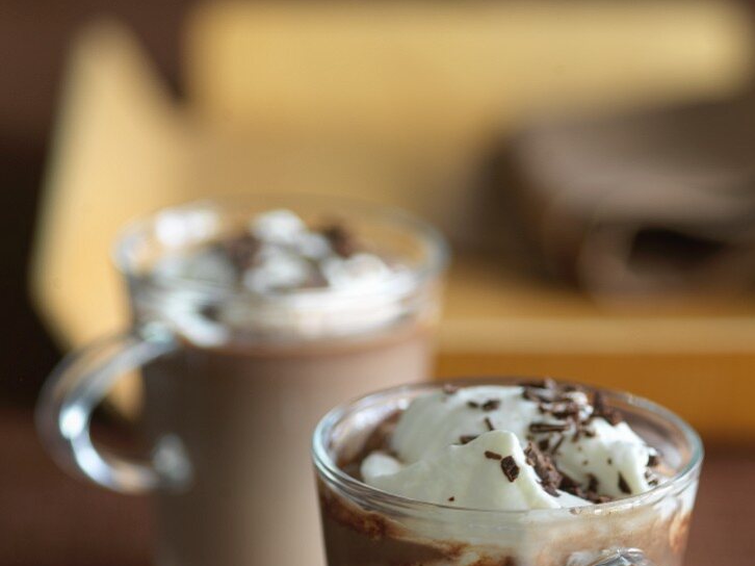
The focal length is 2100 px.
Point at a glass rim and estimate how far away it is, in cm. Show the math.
Position in the image: (500, 514)
Edge pixels: (315, 456), (702, 459)
Apparent size = sqrt((702 - 315)^2 + (459 - 456)^2) = 387 px
Physical size: about 7.3 cm
Depth = focal length * physical size / apparent size = 2100 * 7.3 / 387 = 39.6 cm
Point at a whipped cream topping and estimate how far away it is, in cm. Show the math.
Position in the image: (512, 449)
Edge pixels: (369, 453), (655, 453)
Apparent size = 655 - 369 = 286 px
Physical size: about 5.4 cm
Depth = focal length * physical size / apparent size = 2100 * 5.4 / 286 = 39.7 cm
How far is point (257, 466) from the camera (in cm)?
50.7
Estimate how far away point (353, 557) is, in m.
0.400
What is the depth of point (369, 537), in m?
0.393
